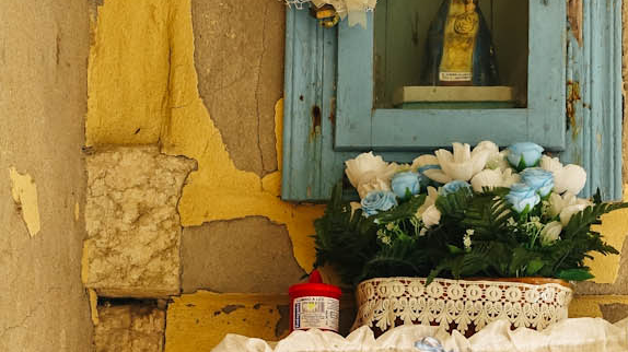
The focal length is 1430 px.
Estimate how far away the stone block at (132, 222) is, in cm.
280.3
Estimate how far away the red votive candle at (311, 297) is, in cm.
246.3
